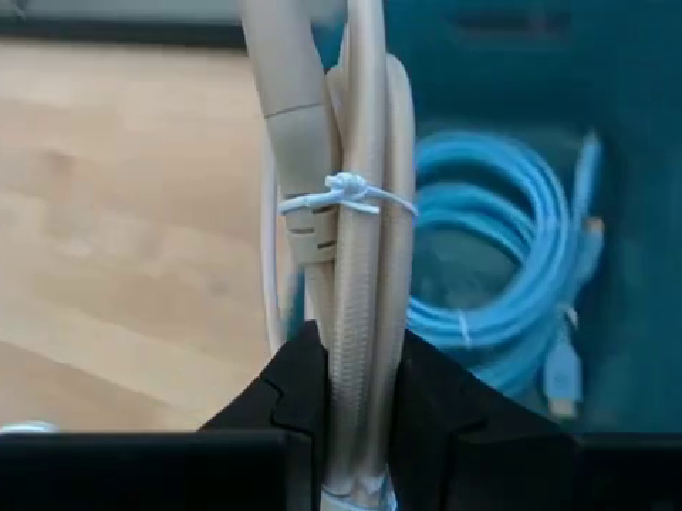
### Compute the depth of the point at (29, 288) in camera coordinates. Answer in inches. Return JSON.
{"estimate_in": 16.1}

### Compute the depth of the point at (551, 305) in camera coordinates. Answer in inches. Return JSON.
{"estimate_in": 10.8}

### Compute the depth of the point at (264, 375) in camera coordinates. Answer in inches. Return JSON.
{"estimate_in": 2.9}

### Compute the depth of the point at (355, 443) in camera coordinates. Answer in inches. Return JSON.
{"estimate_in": 3.2}

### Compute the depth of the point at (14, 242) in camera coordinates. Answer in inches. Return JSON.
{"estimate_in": 16.7}

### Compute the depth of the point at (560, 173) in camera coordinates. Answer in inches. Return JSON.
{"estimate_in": 11.8}

